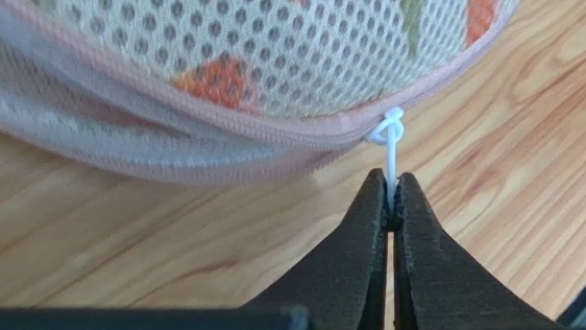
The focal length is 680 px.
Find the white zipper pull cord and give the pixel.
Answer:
(392, 138)

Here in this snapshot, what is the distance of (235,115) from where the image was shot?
0.142 m

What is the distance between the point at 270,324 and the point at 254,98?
0.373ft

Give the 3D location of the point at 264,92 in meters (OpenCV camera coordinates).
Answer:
(-0.006, -0.016, 0.146)

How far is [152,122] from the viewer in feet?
0.468

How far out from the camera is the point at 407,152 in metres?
0.183

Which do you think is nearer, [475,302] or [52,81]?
[475,302]

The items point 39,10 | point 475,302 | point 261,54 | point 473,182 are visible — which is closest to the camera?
point 475,302

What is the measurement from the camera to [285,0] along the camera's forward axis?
0.469 feet

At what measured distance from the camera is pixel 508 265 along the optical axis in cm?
20.4

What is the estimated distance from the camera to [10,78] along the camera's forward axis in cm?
13.0

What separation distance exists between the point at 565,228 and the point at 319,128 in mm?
111

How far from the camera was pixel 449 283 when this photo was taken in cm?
8.8

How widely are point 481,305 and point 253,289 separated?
3.52 inches

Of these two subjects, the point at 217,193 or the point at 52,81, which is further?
the point at 217,193

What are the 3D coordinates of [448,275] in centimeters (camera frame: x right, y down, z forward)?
(2.1, 1.5, 9.1)

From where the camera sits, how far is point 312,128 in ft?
0.492

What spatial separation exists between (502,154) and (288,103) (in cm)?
8.3
